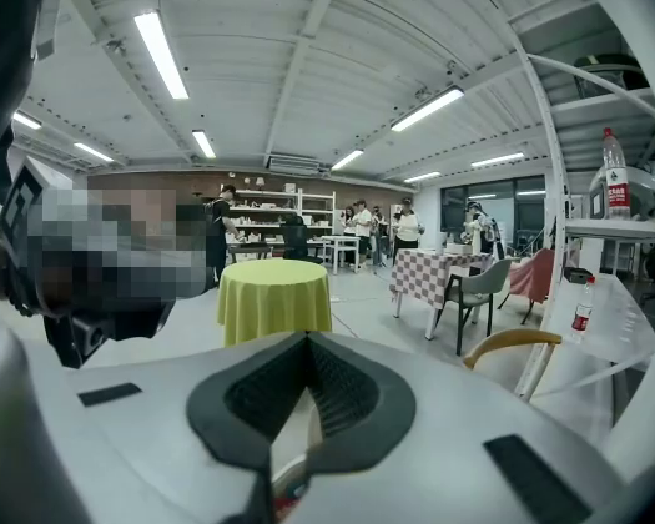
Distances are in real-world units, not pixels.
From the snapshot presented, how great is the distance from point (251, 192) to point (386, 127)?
11.290 ft

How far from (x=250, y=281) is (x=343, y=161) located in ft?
12.80

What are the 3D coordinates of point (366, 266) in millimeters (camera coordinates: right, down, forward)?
(959, 113, 4654)

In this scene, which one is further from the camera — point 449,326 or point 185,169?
point 185,169

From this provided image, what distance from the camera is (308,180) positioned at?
4.93m

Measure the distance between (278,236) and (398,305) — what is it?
144.43 inches

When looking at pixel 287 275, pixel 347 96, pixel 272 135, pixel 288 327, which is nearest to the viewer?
pixel 288 327

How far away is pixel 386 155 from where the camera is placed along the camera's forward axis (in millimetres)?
4241

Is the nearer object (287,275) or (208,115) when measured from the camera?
(287,275)

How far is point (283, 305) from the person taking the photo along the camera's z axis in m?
0.83

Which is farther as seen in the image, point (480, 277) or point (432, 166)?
point (432, 166)

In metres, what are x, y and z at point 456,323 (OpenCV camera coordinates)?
(1.418, 0.701, 1.871)

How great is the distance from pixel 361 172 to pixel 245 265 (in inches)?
202.06

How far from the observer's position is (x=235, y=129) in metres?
2.81

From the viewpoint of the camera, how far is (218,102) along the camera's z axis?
1.98 m

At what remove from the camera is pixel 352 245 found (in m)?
4.46

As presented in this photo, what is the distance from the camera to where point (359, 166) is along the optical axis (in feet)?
16.19

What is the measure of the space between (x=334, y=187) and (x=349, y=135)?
75.44 inches

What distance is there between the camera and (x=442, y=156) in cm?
381.9

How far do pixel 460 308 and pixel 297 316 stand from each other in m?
1.29

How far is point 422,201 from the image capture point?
540.9 cm

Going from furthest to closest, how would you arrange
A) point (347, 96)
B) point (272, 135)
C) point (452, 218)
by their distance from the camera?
point (452, 218)
point (272, 135)
point (347, 96)

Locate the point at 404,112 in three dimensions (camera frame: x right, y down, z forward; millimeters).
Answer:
(1332, -2386, 2434)
